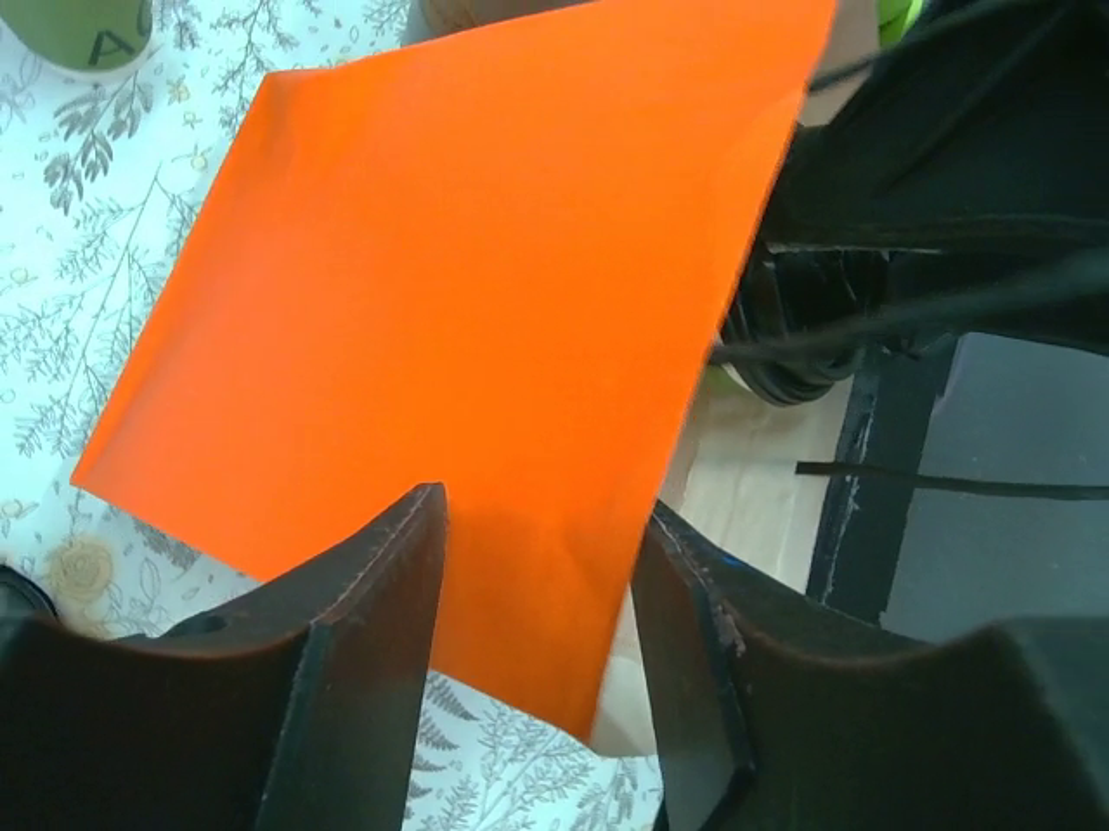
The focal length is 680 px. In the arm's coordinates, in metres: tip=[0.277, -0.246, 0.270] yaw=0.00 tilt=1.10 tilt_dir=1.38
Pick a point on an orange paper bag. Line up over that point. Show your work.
Orange paper bag: at (475, 354)
Spot straight below the gripper: (534, 503)
Error right in the picture ≈ -0.011 m
Error up in the picture ≈ 0.036 m
Picture right, in the arm's axes = (cos(yaw), sin(yaw)) = (cos(0.00), sin(0.00)) = (1.000, 0.000)
Picture up, in the arm's axes = (-sin(yaw), cos(yaw)) = (0.000, 1.000)
Move = error right * picture right + error up * picture up = -0.011 * (1.000, 0.000) + 0.036 * (0.000, 1.000) = (-0.011, 0.036) m
New position = tip + move = (0.277, -0.246) + (-0.011, 0.036) = (0.266, -0.210) m
Distance to move = sqrt((-0.011)^2 + 0.036^2) = 0.038 m
Lined up before the move (within 0.02 m)? 0.038 >= 0.02, so no
